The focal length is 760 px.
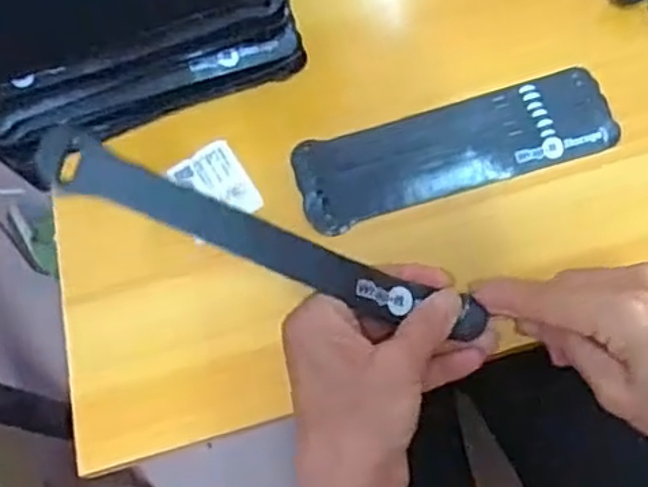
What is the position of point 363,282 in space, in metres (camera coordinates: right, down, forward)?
(0.018, 0.017, 0.336)

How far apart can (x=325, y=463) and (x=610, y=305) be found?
128 mm

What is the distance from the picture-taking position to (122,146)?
1.880ft

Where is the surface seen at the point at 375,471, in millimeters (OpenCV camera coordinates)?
(21, 88, 294)

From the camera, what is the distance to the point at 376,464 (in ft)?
0.96

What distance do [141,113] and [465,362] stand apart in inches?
10.78

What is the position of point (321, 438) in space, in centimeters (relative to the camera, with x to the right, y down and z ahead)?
(0.0, 7.4, 29.1)

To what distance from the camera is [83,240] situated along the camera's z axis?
0.52m

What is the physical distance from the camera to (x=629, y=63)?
0.50m

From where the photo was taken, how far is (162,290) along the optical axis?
54.4cm

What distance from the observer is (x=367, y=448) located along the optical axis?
0.959 feet

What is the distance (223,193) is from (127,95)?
0.268 feet

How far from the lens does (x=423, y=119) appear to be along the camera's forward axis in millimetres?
490

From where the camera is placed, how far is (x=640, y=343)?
0.29 meters

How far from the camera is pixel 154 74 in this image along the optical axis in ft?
1.62

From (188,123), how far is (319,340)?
1.002 ft
